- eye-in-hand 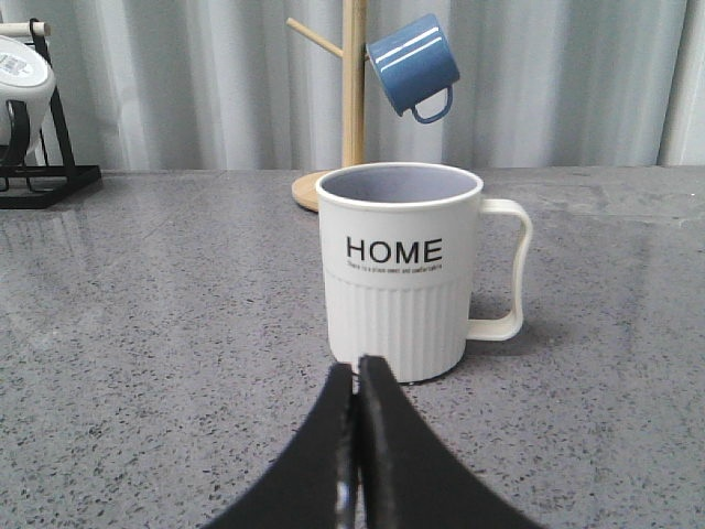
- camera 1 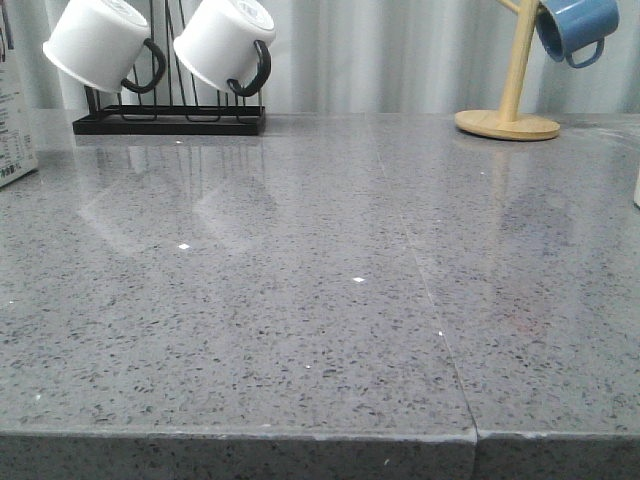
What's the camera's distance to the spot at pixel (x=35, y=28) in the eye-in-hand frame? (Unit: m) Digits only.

0.554

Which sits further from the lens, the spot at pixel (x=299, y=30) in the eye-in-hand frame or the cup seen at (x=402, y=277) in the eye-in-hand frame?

spot at pixel (x=299, y=30) in the eye-in-hand frame

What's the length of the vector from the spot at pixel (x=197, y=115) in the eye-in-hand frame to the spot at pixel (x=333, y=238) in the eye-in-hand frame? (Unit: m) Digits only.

0.505

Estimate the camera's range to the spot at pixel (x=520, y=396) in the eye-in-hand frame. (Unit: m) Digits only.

0.256

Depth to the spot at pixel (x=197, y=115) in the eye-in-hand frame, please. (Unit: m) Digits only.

0.685

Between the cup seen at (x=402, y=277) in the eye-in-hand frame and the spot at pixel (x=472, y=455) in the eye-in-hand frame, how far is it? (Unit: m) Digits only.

0.079

